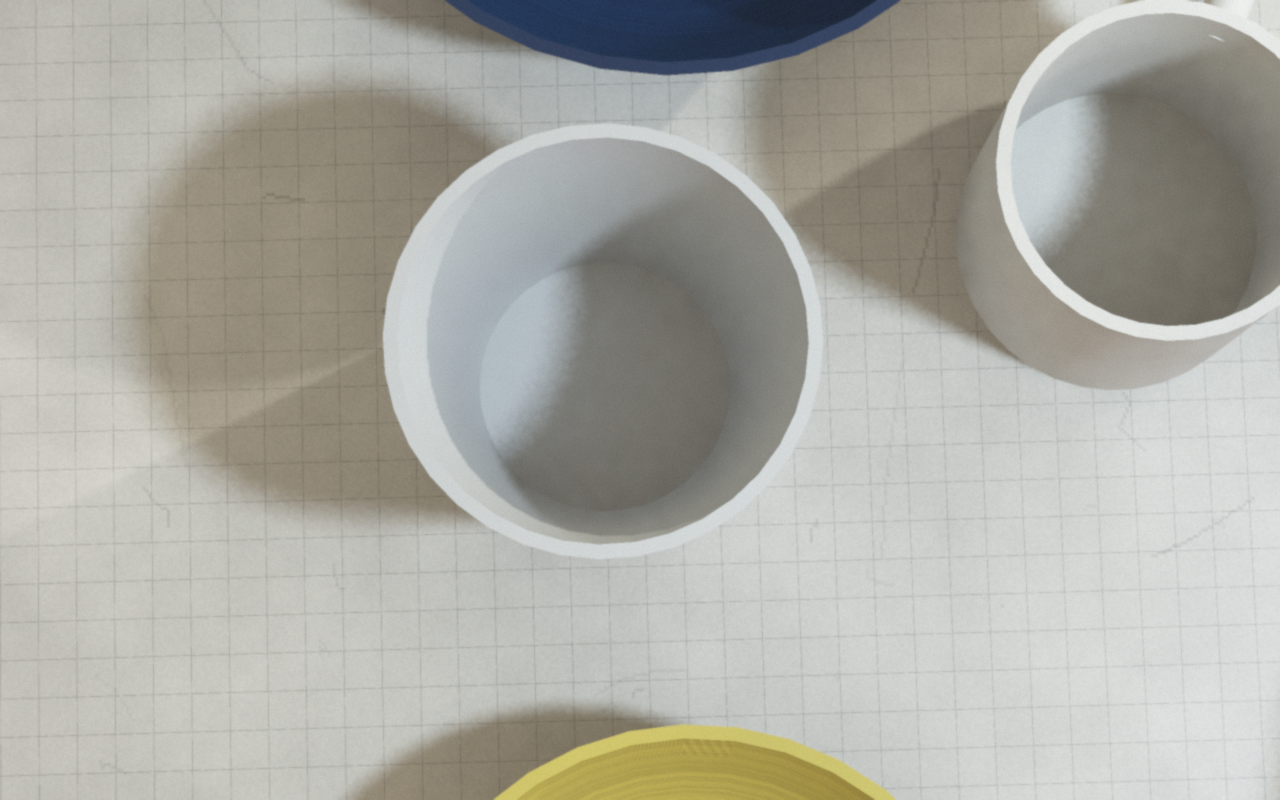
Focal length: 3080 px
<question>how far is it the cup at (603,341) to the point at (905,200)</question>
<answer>roughly 0.078 meters</answer>
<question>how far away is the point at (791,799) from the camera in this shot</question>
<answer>roughly 0.680 meters</answer>
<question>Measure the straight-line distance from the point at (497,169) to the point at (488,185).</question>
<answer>roughly 0.006 meters</answer>
